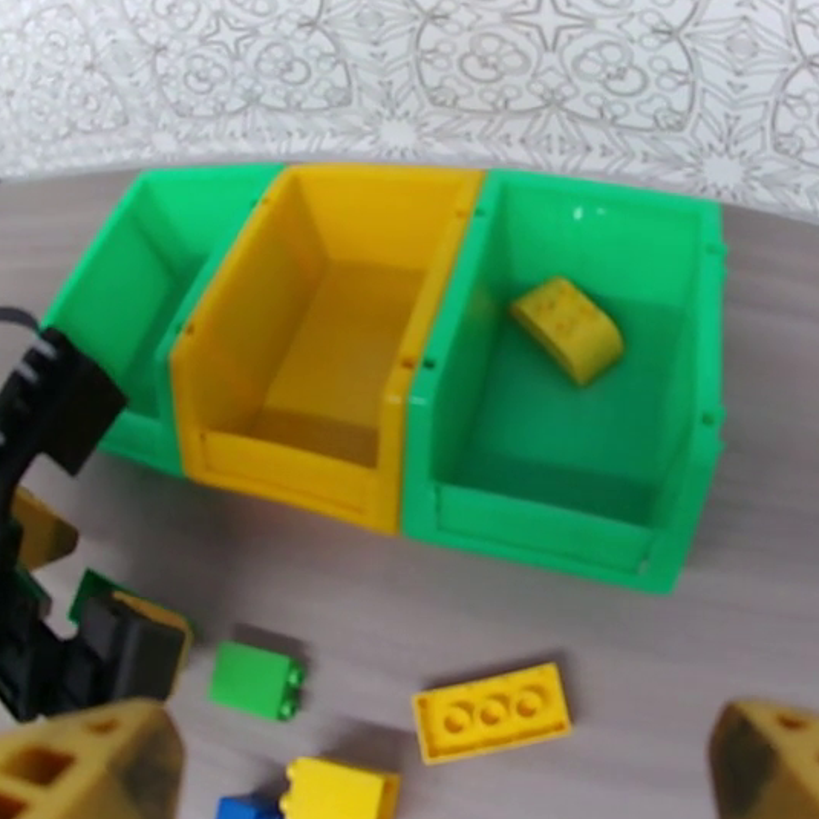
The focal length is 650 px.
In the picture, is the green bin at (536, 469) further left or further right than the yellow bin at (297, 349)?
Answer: right
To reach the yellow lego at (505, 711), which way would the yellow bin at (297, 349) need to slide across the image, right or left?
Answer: right
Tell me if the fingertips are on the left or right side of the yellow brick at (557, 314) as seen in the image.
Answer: left
